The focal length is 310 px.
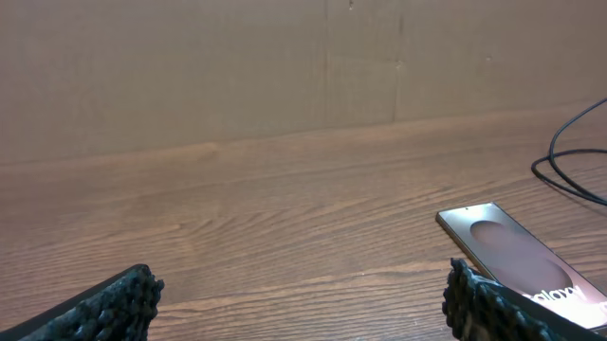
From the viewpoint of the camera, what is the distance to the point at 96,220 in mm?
408

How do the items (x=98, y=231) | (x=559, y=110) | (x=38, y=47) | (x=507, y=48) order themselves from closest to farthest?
(x=98, y=231) < (x=38, y=47) < (x=507, y=48) < (x=559, y=110)

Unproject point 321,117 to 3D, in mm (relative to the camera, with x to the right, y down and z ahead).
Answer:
(36, -108, 627)

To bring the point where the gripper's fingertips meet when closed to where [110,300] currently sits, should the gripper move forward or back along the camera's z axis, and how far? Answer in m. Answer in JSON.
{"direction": "back", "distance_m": 0.021}

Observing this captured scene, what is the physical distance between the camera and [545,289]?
10.86 inches

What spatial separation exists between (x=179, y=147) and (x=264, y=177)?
0.22 m

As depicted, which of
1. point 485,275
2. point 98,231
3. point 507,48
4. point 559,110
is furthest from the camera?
point 559,110

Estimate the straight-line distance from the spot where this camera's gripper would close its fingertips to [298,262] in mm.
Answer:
240

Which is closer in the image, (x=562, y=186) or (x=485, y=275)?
(x=485, y=275)

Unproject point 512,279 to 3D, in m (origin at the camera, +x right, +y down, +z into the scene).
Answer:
(0.196, 0.103, 0.287)

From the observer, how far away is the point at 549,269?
0.963ft

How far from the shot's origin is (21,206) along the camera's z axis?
447mm

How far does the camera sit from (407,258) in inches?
12.75

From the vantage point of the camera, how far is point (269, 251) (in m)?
0.34

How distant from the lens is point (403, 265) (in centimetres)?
31.5

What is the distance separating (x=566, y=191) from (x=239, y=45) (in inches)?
21.35

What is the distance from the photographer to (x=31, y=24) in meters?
0.48

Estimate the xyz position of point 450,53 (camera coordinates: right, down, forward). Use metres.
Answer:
(0.290, -0.235, 0.610)

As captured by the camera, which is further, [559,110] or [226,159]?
[559,110]

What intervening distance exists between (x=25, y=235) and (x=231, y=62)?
0.39 meters

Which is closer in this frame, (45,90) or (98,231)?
(98,231)

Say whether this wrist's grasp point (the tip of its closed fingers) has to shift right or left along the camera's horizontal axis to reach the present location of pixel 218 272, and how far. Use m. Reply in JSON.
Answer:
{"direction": "left", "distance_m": 0.088}

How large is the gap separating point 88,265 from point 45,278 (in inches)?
1.58

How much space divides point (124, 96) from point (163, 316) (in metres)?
0.43

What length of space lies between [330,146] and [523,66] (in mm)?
459

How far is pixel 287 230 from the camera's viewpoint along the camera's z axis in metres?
0.37

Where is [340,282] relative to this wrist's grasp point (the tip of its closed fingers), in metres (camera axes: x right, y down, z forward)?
(0.037, 0.076, 0.206)
